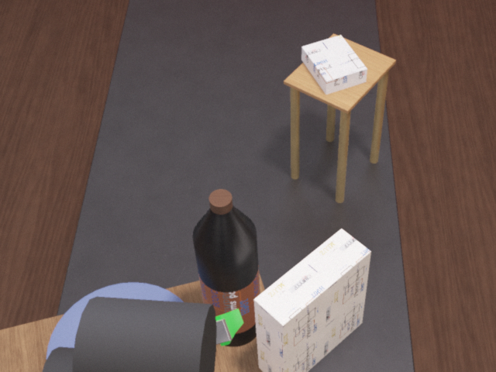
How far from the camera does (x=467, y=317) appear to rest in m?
2.31

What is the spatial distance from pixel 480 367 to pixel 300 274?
4.365 feet

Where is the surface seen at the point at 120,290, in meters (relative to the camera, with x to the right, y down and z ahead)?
(-0.208, 0.170, 1.283)

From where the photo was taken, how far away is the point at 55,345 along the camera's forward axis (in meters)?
1.22

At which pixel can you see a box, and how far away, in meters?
[312, 306], 1.058 meters

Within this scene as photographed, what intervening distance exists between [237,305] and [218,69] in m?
0.67

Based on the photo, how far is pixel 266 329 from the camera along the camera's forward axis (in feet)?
3.54

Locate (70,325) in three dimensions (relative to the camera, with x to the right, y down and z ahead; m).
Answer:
(-0.281, 0.222, 1.246)

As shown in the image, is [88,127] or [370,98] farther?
[88,127]

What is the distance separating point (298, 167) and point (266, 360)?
40.3cm

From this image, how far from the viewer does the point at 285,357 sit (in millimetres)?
1094

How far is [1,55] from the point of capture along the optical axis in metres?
3.20

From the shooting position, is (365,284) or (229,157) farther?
(229,157)

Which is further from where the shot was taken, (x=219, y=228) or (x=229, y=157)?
(x=229, y=157)

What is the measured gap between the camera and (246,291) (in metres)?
1.12

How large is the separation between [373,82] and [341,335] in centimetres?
40.3

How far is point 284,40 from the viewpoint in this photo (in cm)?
170.5

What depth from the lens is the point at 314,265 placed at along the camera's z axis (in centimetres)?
108.3
